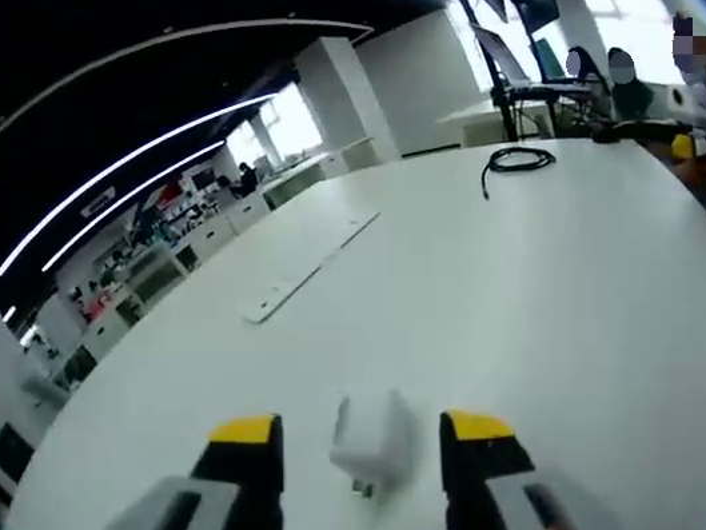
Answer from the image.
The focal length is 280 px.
<question>Which of pixel (505, 415) and pixel (354, 74) is at the front, depth-wise?</question>
<answer>pixel (505, 415)</answer>
<question>Range to pixel (328, 246)?</question>
<answer>~474 mm</answer>
<question>Between pixel (426, 493) and pixel (272, 230), how far is it?</question>
<answer>~752 mm</answer>
<question>how far apart pixel (423, 337) and pixel (290, 514)</question>
<answer>~170 mm</answer>
<question>What is the depth value of pixel (426, 493)?</question>
<answer>~112 mm</answer>
